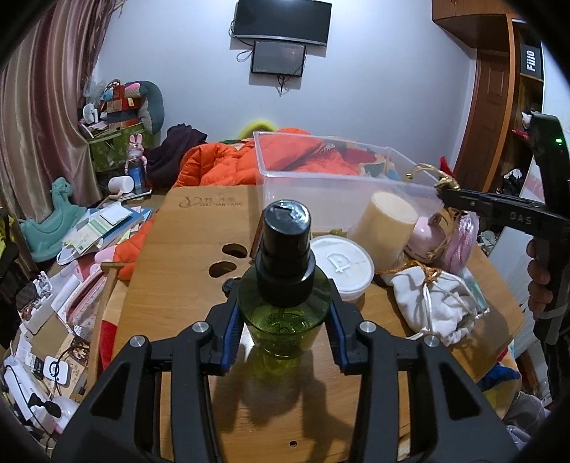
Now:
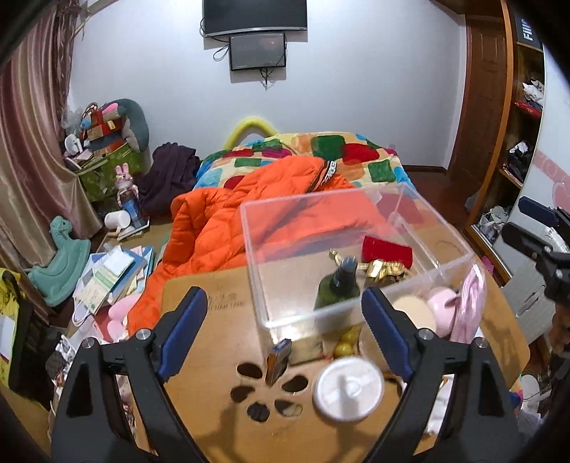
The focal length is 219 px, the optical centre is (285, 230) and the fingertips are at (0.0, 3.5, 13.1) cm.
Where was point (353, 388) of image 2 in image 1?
[342, 261]
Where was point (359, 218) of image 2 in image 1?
[350, 172]
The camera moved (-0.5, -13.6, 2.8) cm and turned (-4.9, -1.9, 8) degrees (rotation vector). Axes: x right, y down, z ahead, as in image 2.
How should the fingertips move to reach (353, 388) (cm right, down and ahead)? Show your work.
In image 1: (342, 261)
Lens distortion: too large to triangulate
Depth ≈ 14.9 cm
Right of the camera ≈ 6.0 cm
Down from the camera ≈ 14.0 cm
From the fingertips = (right, down, depth) − fingertips = (6.0, 14.0, 14.9) − (0.0, 3.5, 13.1) = (6.0, 10.5, 1.8) cm
Between the fingers? no
